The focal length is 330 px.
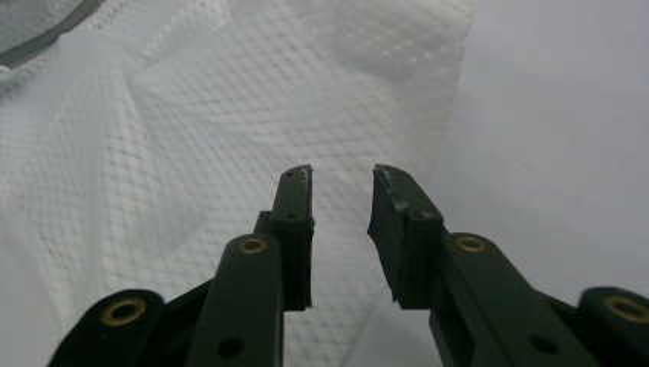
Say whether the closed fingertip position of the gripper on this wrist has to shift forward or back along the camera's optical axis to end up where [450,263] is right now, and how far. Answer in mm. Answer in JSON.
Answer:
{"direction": "back", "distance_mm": 46}

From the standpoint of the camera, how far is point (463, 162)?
15.7 cm

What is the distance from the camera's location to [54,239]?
0.600 ft

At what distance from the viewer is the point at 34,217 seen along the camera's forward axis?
190mm

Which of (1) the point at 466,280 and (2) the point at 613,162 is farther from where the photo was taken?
(2) the point at 613,162

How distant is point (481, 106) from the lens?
0.167 m

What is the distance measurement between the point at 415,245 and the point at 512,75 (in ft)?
0.467

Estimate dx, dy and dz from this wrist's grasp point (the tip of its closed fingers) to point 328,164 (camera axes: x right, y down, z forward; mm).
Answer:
(-7, -15, 42)

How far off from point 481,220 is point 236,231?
111 millimetres

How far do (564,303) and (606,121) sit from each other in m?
0.132

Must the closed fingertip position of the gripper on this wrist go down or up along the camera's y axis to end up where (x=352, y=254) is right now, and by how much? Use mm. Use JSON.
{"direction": "down", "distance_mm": 25}

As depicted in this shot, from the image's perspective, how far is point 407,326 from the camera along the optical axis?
0.132m

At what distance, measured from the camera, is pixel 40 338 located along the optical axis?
16.6 centimetres

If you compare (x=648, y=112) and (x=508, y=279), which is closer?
(x=508, y=279)

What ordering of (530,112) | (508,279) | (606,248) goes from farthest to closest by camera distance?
(530,112)
(606,248)
(508,279)

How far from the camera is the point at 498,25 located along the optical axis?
0.611 feet

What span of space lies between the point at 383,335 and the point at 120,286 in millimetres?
119

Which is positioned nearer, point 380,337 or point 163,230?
point 380,337

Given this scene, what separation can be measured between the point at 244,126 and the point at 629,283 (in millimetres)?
174

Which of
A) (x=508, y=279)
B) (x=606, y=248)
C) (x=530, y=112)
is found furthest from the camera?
(x=530, y=112)

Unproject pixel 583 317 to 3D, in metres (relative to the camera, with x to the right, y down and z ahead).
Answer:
(0.045, 0.024, 0.058)

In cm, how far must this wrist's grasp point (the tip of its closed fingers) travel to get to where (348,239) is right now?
4.1

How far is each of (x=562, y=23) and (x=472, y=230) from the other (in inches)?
5.07

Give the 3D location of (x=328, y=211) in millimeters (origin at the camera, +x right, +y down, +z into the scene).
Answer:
(2, 13, 153)

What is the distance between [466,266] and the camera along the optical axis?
2.51 inches

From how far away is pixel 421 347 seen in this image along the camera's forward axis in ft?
0.419

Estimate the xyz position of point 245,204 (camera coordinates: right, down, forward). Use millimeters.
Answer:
(-38, 10, 161)
